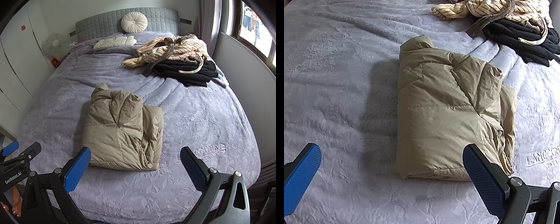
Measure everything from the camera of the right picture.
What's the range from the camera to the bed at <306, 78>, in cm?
46.7
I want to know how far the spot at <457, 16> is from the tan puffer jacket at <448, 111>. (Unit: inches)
21.4
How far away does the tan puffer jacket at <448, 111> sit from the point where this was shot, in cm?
35.1
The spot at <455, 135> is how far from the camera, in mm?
328
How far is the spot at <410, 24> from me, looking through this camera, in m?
0.649
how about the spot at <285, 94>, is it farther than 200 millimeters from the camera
yes
